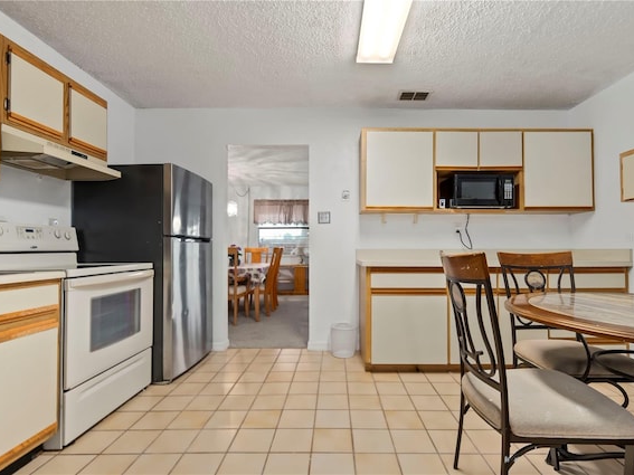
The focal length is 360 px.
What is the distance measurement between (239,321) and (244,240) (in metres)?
3.37

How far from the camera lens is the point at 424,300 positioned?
2791 millimetres

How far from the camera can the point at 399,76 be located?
8.96 ft

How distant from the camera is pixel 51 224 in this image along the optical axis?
7.51 ft

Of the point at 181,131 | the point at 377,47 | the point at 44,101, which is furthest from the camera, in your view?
the point at 181,131

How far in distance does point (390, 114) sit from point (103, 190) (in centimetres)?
250

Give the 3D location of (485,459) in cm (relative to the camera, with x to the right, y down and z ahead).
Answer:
(76, 101, 164)

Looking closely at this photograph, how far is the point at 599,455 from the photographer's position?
4.43 feet

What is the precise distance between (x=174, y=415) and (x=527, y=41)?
313cm

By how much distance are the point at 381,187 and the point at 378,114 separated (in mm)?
784

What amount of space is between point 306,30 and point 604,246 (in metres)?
2.87

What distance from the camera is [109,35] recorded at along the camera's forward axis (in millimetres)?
2161

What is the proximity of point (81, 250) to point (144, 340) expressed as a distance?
2.58 ft

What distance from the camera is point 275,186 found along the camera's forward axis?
776 centimetres

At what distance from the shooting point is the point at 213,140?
337 centimetres

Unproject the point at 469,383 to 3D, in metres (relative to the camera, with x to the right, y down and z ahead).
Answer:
(0.60, 0.58, 1.43)

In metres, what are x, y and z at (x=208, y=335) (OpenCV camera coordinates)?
(-0.96, 0.87, 3.12)

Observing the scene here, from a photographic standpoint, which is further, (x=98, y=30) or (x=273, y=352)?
(x=273, y=352)

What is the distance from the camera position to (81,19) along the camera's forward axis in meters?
2.01

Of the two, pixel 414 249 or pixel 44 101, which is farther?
pixel 414 249

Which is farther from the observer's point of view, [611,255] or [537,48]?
[611,255]

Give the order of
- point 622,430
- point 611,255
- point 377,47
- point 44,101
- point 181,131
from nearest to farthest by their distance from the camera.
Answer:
point 622,430 → point 44,101 → point 377,47 → point 611,255 → point 181,131

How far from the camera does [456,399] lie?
2.29m
